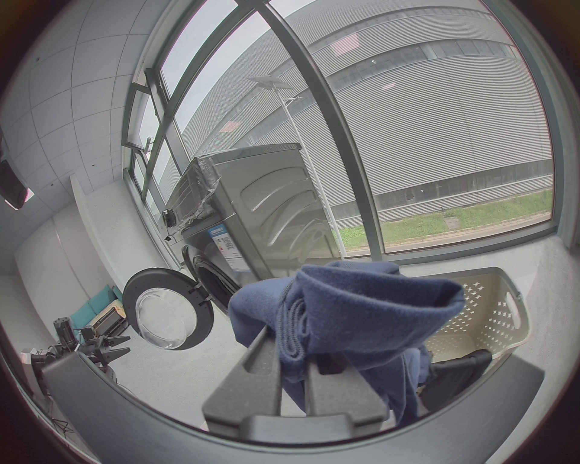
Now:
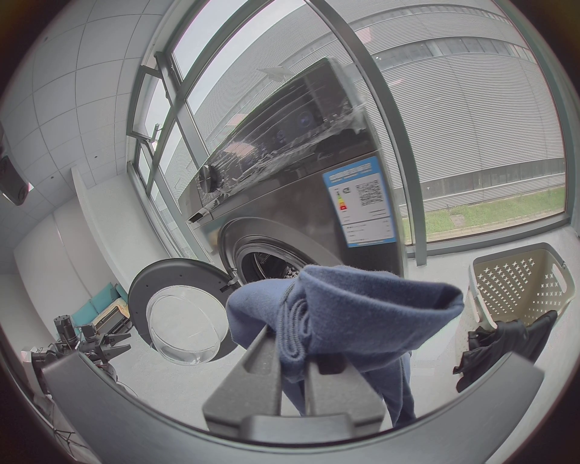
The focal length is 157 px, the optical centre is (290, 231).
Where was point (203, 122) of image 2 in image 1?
[188, 139]
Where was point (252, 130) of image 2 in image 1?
[178, 198]
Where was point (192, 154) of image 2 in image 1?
[179, 170]
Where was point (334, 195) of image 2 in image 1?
[216, 242]
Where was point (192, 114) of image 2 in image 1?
[180, 131]
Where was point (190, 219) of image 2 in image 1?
[166, 239]
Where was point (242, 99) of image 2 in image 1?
[219, 121]
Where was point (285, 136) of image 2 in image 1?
[188, 208]
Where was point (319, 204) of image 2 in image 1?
[213, 245]
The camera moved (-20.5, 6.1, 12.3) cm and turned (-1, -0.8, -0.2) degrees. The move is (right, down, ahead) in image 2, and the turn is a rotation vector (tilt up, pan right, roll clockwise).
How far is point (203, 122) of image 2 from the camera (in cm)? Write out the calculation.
Match in image 1: (188, 139)
Lens distortion: too large to triangulate
Estimated depth ≈ 119.7 cm
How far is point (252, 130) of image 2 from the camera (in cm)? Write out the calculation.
Match in image 1: (178, 198)
Lens distortion: too large to triangulate
Estimated depth ≈ 19.8 cm
